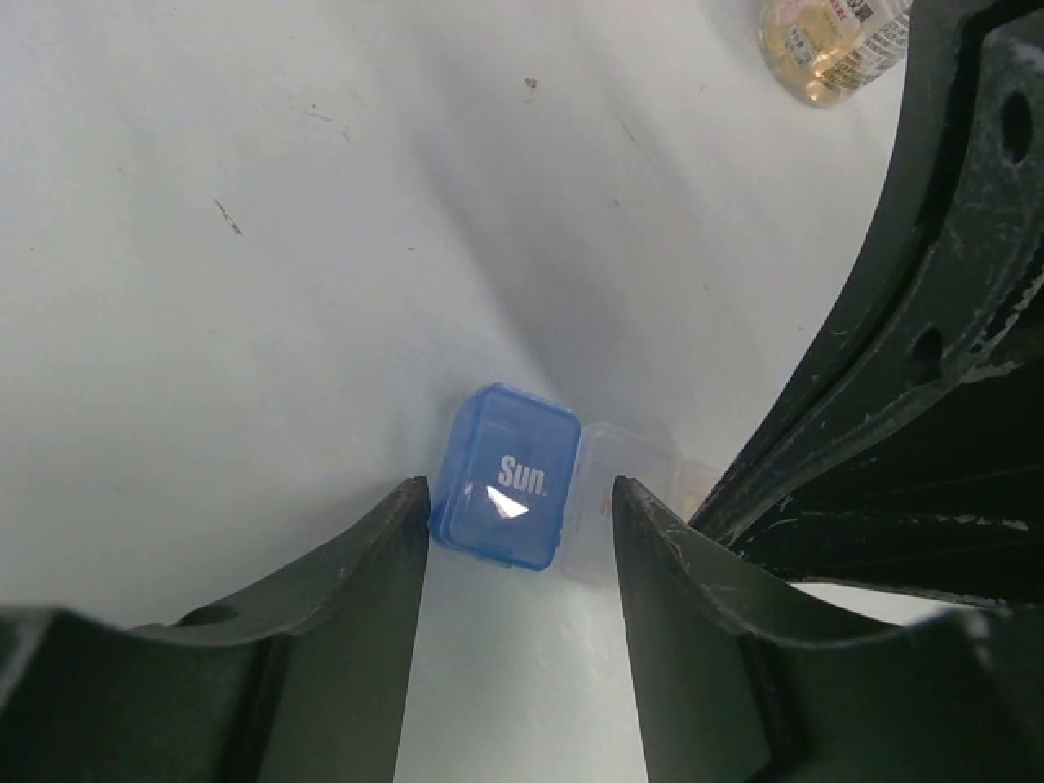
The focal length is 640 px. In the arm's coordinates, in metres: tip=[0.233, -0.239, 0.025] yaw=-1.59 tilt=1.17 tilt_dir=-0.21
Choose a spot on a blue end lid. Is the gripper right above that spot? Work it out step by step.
Blue end lid: at (501, 488)
Where the gripper would land: (519, 472)
Offset right in the image ≈ -0.008 m
Offset up in the image ≈ -0.005 m
Image right, in the arm's axes = (cos(yaw), sin(yaw)) = (cos(-1.59), sin(-1.59)) = (-0.019, -1.000)
Image up, in the arm's axes = (-sin(yaw), cos(yaw)) = (1.000, -0.019)
Move = offset right * image right + offset up * image up = -0.008 * (-0.019, -1.000) + (-0.005) * (1.000, -0.019) = (-0.005, 0.008) m
Goal = tip + move = (0.233, -0.239) + (-0.005, 0.008) = (0.228, -0.231) m
Distance to move = sqrt((-0.005)^2 + 0.008^2) = 0.009 m
Lined up (within 0.02 m)? 0.009 < 0.02, so yes
